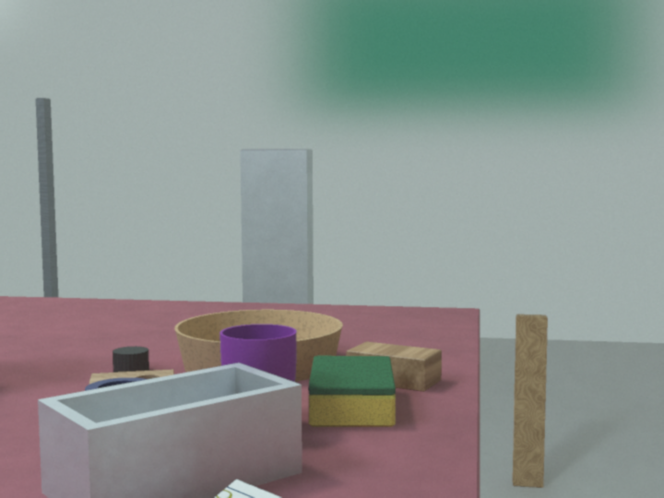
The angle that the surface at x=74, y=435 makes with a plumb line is 0°.
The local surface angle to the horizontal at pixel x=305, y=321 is 78°.
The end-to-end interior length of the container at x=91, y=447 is 118 millimetres.
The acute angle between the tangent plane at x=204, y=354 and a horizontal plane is 78°.
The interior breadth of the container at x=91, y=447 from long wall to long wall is 53 millimetres.
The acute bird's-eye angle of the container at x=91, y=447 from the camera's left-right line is 38°.
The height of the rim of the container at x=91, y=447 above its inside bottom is 47 millimetres.
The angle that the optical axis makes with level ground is 7°.
